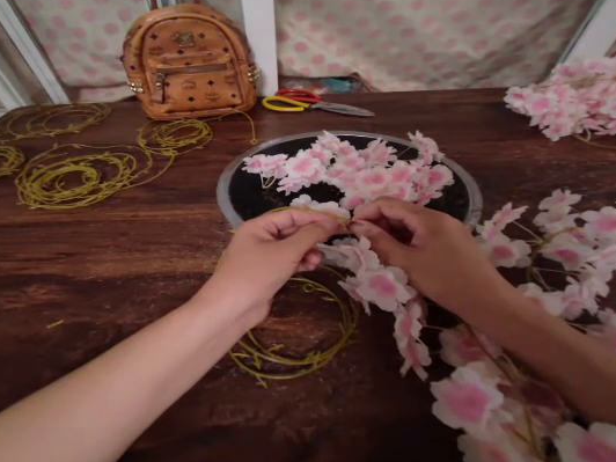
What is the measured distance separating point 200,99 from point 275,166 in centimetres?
24.1

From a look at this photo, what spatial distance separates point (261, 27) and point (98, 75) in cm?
39.1

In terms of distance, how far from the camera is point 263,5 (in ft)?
1.647

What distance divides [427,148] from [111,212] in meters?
0.402

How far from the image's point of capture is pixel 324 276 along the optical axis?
0.348m

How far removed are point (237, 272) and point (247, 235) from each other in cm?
4.2

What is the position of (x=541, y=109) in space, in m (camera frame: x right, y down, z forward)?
(0.324, -0.229, 0.514)

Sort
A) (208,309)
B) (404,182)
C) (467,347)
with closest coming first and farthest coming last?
(208,309), (467,347), (404,182)

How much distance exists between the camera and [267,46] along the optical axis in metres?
0.566

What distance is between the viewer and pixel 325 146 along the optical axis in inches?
18.15

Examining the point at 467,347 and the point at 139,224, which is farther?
the point at 139,224

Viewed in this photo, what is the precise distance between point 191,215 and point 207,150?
0.161 metres

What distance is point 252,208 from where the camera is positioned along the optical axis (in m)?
0.420

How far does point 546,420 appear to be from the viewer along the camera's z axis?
0.248m

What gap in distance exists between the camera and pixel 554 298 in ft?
0.977

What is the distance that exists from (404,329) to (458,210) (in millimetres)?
224

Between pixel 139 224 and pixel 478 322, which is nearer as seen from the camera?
pixel 478 322

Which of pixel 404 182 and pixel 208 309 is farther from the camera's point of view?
pixel 404 182

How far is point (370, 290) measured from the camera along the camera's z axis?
0.899ft

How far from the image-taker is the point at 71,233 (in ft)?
1.250

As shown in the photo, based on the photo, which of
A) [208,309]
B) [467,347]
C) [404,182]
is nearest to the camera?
[208,309]

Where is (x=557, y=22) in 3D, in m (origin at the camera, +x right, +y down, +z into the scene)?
(0.476, -0.532, 0.673)

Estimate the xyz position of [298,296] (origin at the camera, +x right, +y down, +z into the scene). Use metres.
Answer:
(-0.012, 0.074, 0.333)
